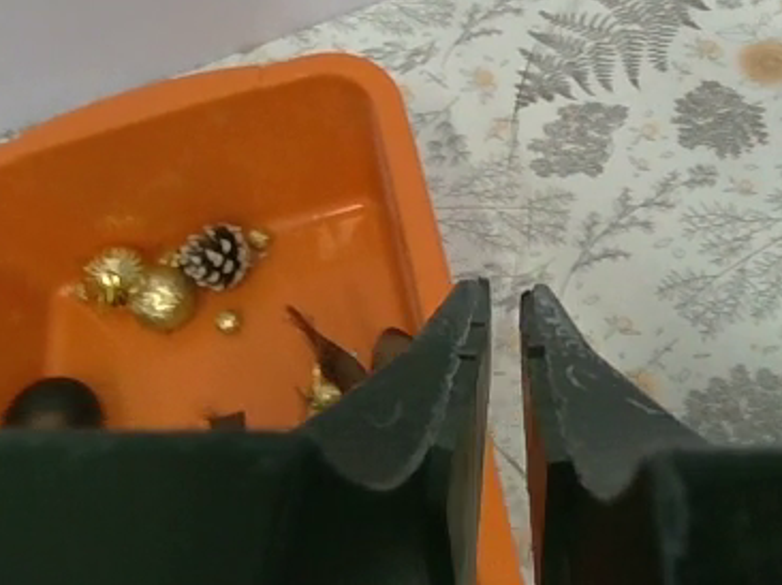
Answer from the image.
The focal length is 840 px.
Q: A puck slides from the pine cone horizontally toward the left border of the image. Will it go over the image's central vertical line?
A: no
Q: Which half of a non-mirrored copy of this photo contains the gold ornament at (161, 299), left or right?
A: left
